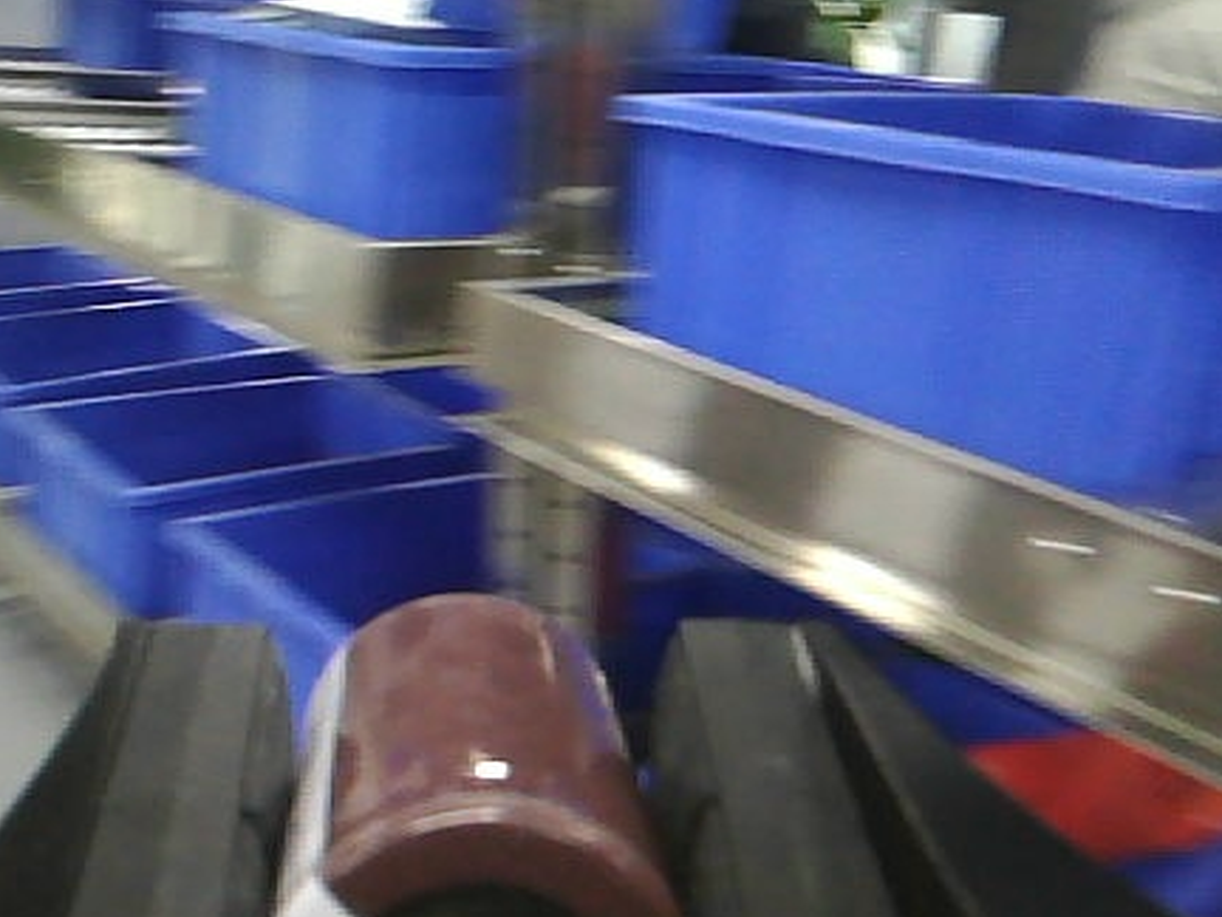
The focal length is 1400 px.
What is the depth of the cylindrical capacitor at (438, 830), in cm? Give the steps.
True size ≈ 2.5 cm
Endpoints: (289, 830), (649, 830)
Size in the image = 649 − 289 = 360 px
Depth = focal length × true size / size in the image = 1400 × 2.5 / 360 = 9.7 cm
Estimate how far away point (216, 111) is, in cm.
126.0
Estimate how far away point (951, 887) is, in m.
0.081
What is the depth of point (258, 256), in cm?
114.3
